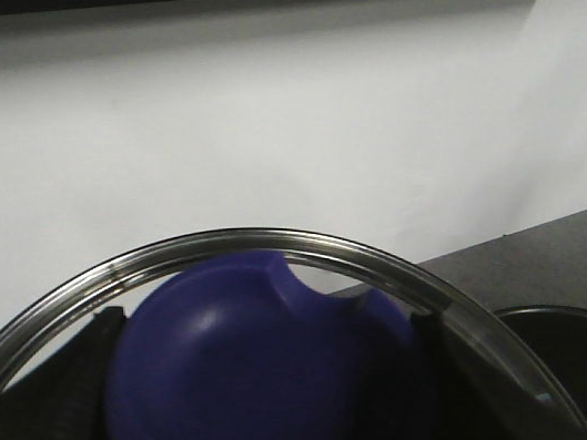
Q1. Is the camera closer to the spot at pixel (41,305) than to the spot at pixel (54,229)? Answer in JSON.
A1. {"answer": true}

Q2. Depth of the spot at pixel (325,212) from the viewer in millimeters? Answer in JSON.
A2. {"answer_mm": 482}

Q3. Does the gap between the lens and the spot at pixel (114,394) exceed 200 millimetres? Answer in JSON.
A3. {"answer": false}

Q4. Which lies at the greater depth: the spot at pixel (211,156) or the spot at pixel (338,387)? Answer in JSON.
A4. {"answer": "spot at pixel (211,156)"}

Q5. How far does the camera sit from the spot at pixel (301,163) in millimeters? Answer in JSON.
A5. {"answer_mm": 439}

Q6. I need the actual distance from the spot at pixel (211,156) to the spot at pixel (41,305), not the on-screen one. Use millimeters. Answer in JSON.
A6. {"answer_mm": 248}

